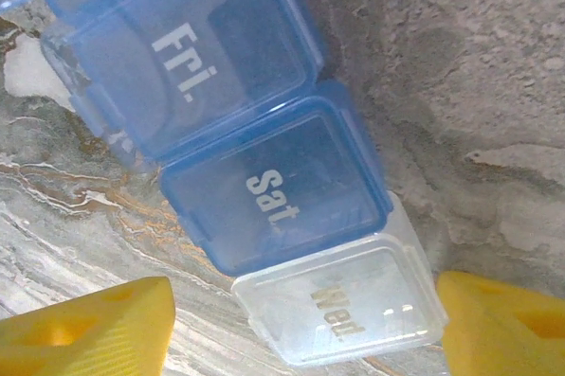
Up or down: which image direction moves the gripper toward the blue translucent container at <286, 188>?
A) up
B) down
A

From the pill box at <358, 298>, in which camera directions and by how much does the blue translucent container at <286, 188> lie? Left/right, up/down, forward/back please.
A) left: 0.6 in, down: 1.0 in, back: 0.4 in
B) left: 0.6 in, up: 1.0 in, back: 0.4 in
B

